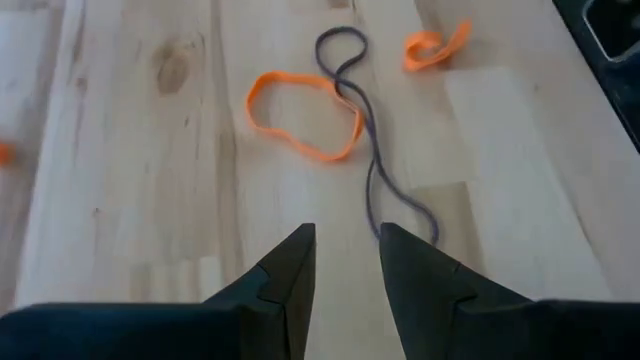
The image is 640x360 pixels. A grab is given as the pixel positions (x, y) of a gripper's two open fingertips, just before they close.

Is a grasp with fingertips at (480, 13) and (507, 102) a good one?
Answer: No

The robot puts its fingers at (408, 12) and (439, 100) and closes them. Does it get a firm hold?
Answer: Yes

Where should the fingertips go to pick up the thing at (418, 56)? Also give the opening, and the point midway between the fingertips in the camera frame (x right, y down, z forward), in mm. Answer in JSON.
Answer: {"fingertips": [[410, 23], [449, 80]], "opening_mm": 47, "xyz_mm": [64, -79, 194]}

